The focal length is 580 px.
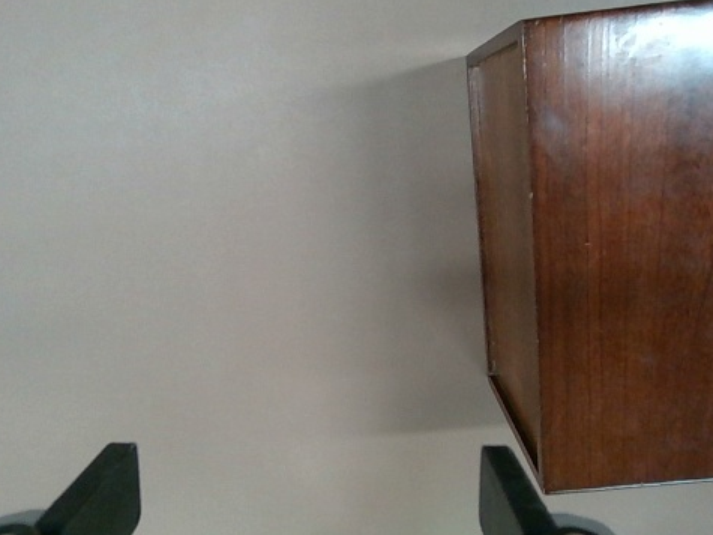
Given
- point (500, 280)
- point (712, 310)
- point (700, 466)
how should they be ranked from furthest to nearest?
point (500, 280), point (700, 466), point (712, 310)

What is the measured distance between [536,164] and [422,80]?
23.0cm

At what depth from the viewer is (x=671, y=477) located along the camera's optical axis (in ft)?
1.462

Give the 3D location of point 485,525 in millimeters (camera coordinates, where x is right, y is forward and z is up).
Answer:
(32, 147, -65)

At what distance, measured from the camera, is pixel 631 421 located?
1.430ft

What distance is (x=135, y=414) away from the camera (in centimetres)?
67.8

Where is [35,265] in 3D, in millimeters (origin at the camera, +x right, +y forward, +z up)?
(-357, 636, 3)

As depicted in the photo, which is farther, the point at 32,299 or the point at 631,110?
the point at 32,299

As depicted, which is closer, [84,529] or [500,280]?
[84,529]

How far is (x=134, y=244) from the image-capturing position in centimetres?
62.9

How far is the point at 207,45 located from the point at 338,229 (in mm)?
229

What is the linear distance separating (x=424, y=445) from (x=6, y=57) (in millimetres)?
616

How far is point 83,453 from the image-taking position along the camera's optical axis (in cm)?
69.1

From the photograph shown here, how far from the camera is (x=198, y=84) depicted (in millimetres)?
588

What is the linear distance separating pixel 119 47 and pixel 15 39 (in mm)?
108

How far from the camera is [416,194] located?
2.002 feet

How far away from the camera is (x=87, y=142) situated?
603 millimetres

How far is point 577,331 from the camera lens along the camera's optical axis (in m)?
0.421

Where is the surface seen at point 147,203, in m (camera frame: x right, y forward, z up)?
(-0.224, 0.618, 0.069)

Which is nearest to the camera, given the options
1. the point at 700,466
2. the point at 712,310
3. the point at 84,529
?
the point at 84,529

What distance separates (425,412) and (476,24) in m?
0.419

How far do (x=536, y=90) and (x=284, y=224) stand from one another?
1.040 feet

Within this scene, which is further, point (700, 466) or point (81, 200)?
point (81, 200)
